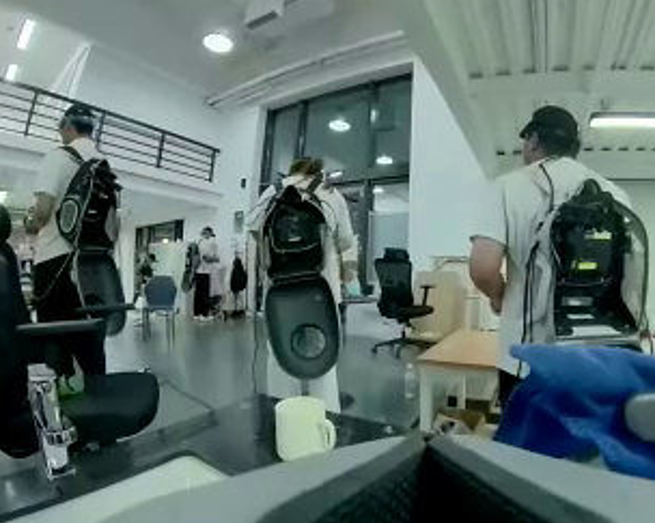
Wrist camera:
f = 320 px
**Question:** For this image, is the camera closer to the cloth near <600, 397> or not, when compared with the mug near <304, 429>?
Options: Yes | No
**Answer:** Yes

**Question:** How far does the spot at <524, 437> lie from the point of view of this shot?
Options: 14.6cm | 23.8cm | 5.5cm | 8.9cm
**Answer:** 14.6cm

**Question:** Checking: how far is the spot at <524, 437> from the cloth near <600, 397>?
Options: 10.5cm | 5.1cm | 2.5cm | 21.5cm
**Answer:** 5.1cm

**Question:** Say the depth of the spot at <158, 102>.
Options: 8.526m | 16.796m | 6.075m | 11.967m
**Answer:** 6.075m

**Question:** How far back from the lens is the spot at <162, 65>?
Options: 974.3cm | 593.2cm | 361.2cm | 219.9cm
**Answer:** 593.2cm

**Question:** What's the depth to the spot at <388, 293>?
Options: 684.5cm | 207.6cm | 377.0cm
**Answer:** 377.0cm

